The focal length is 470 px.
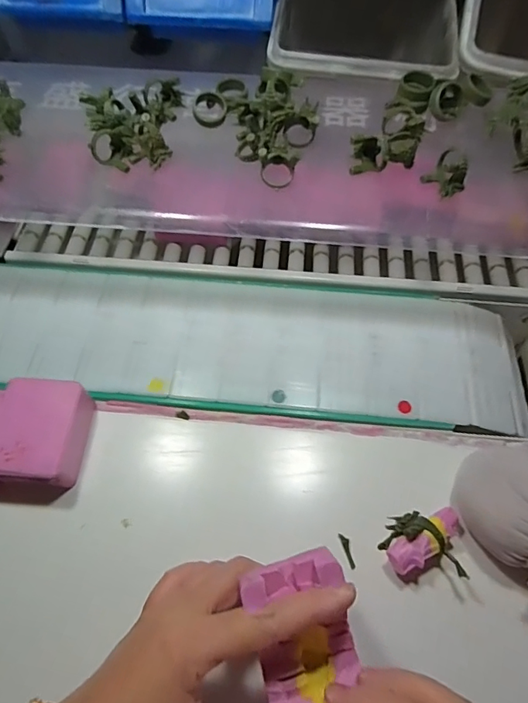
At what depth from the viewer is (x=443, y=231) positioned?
1.418 feet

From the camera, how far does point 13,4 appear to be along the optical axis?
392 millimetres

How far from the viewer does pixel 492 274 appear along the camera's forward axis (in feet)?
1.42

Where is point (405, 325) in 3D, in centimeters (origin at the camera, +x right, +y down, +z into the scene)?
(11.8, -2.2, 38.9)

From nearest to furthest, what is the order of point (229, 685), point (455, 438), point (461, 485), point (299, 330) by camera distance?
point (229, 685), point (461, 485), point (455, 438), point (299, 330)

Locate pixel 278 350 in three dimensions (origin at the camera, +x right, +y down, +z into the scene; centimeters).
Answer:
(1.2, -0.1, 38.1)

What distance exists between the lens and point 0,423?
0.32m

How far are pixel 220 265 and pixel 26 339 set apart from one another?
17.8 cm

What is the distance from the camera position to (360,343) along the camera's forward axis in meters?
0.38

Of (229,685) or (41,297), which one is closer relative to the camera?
(229,685)

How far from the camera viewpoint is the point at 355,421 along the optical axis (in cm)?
35.3

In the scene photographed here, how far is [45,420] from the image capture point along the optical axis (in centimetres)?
31.9

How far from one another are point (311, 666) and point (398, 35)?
0.62 m

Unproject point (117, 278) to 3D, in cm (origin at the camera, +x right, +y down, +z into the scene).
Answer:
(-13.0, -6.5, 41.6)

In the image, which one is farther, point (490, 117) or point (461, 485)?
point (490, 117)

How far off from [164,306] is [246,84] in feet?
0.63

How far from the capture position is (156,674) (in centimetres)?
21.3

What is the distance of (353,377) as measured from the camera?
0.37 meters

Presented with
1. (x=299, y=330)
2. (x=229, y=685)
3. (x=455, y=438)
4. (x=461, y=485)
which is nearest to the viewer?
(x=229, y=685)

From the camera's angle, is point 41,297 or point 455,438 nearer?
point 455,438

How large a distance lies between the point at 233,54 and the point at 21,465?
56.2cm

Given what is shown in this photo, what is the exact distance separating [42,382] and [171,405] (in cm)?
9.2

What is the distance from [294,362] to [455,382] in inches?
4.95
